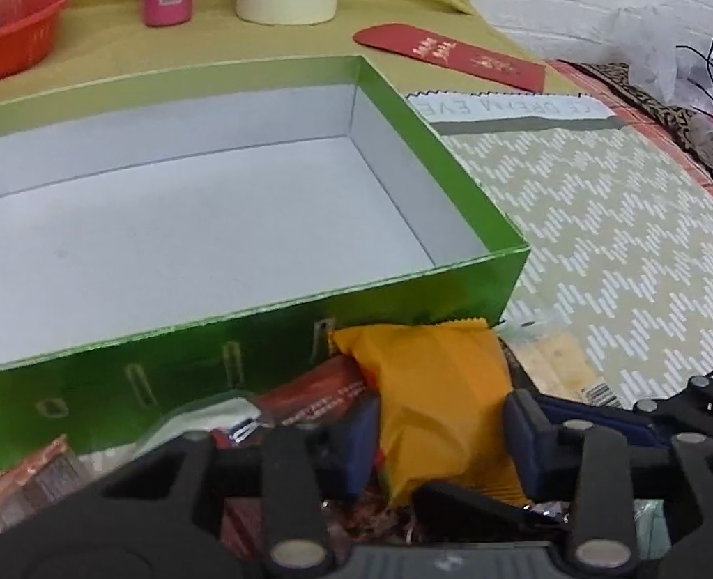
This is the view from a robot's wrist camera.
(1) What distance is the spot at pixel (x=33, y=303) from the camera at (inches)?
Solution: 9.7
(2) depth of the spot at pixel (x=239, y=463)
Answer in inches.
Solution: 3.8
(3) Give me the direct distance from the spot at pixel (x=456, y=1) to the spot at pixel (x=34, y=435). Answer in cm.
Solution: 75.1
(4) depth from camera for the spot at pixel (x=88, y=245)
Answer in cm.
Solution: 28.1
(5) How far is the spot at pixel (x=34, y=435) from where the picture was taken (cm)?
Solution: 17.5
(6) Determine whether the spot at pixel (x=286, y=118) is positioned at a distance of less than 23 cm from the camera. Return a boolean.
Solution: False
